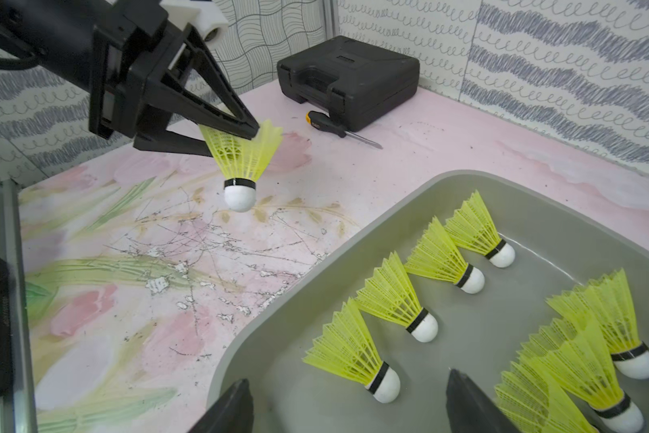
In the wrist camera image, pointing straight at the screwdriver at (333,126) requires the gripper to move up.
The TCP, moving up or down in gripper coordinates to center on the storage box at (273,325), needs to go 3.0 inches down.
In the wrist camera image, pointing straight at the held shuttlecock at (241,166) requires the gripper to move up.
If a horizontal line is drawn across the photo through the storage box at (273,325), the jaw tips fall below it.
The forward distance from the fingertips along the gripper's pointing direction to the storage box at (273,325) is 4.3 inches.
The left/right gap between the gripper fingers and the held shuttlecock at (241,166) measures 3.7 inches to the left.
